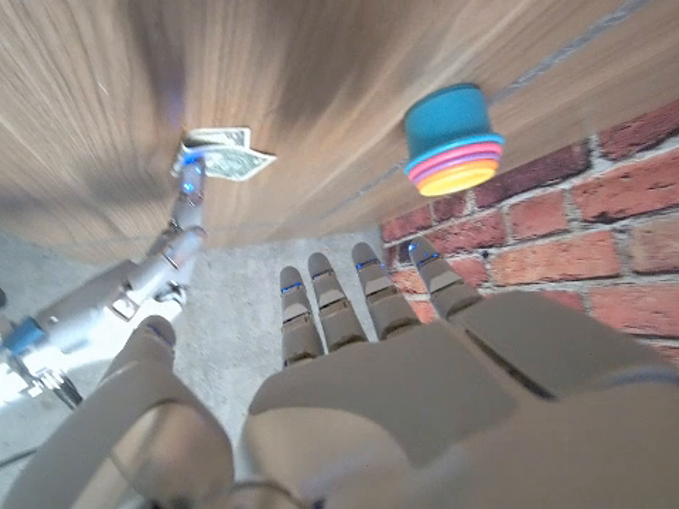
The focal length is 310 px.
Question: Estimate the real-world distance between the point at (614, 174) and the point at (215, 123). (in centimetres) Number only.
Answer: 50.5

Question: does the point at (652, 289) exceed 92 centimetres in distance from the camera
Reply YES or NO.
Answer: NO

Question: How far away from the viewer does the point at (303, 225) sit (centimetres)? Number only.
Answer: 68.8

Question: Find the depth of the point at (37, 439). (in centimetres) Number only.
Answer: 55.2

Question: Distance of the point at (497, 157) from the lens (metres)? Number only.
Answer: 0.266

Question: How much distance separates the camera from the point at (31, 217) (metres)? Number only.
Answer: 0.305

